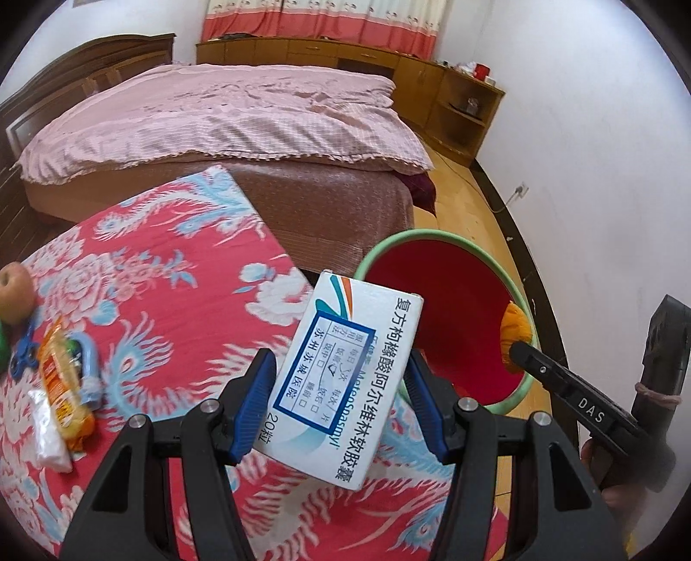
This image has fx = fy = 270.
The z-distance from the camera to the red floral cloth near [164, 302] is 20 cm.
The camera sees the white medicine box near [345, 379] at a depth of 10 cm.
Measured from the camera, the spot at [198, 392] is 16 cm away.
From the camera's viewpoint, the farther of the spot at [362, 513] and the spot at [292, 441] is the spot at [362, 513].
Measured from the camera, the spot at [482, 184] sits behind the spot at [334, 121] by 119 cm.
In the comparison between the spot at [248, 214] and the spot at [372, 147], the closer to the camera is the spot at [248, 214].
